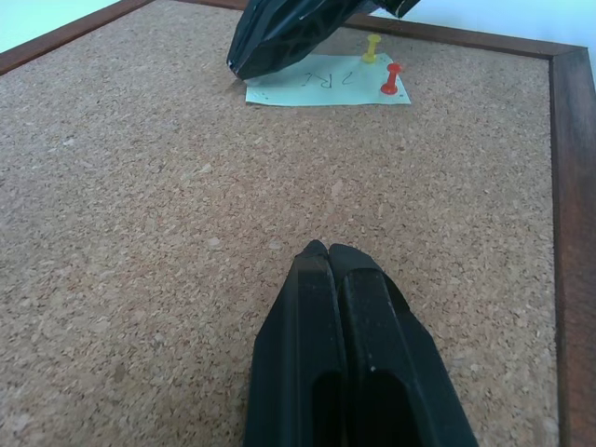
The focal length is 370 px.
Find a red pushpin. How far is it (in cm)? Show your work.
Pixel: (389, 88)
Endpoints: (388, 94), (394, 62)
Size in pixels = √((394 − 388)² + (94 − 62)²) = 33 px
True size ≈ 1.4 cm
Distance = focal length × true size ÷ size in pixels = 370 × 1.4 ÷ 33 = 15.7 cm
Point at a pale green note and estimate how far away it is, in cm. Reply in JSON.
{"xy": [321, 79], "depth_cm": 18.2}
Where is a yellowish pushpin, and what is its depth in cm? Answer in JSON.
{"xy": [369, 56], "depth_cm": 19.4}
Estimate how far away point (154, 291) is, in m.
0.101
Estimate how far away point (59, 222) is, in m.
0.119
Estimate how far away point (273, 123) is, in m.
0.156
